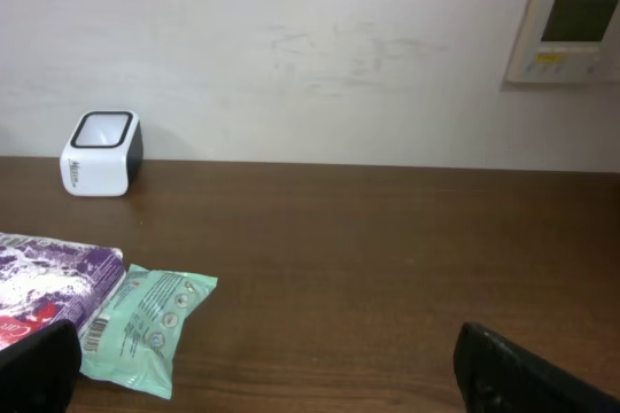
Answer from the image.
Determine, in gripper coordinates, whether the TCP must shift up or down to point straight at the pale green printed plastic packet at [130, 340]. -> Down.
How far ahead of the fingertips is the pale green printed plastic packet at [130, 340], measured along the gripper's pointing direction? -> 12.1 cm.
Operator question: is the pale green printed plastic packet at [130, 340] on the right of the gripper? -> Nope.
